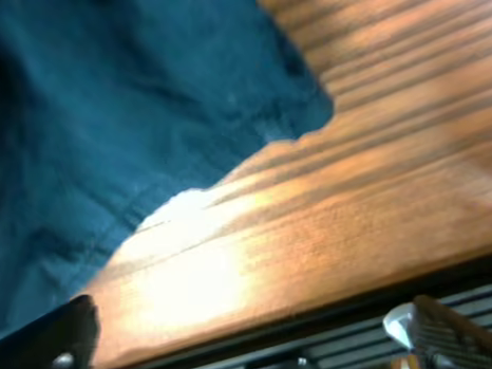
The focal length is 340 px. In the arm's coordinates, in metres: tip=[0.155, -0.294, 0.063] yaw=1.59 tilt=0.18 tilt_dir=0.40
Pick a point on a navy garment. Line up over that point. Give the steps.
Navy garment: pixel (99, 102)
Going straight down, the gripper lands at: (243, 169)
Offset right in the picture: about -0.056 m
Offset up in the picture: about 0.033 m
Picture right, in the arm's axes = (cos(yaw), sin(yaw)) = (cos(1.59), sin(1.59)) = (-0.019, 1.000)
Picture up, in the arm's axes = (-sin(yaw), cos(yaw)) = (-1.000, -0.019)
Move = offset right * picture right + offset up * picture up = -0.056 * (-0.019, 1.000) + 0.033 * (-1.000, -0.019) = (-0.032, -0.057) m
Target = tip + move = (0.155, -0.294) + (-0.032, -0.057) = (0.123, -0.351) m
Distance to move = sqrt((-0.032)^2 + (-0.057)^2) = 0.065 m
Already lined up (within 0.02 m)? 0.065 >= 0.02, so no
